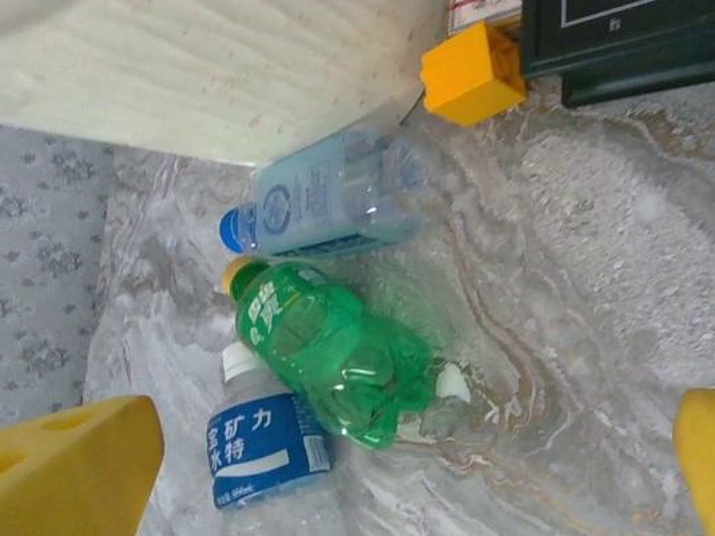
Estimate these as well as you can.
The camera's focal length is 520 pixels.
**Question:** If the picture were rotated 270 degrees clockwise, would the yellow cube seen at (x=472, y=79) appear above or below the pale blue bottle seen at (x=360, y=190)?
**Answer:** Above.

**Question:** Suppose the yellow cube seen at (x=472, y=79) is dragged straight away from the green plastic bottle seen at (x=362, y=368). Which way does it move in the camera's view, right or left?
**Answer:** Right.

**Question:** Reading the image from its top edge downward, does the pale blue bottle seen at (x=360, y=190) come after the green plastic bottle seen at (x=362, y=368)?
**Answer:** No.

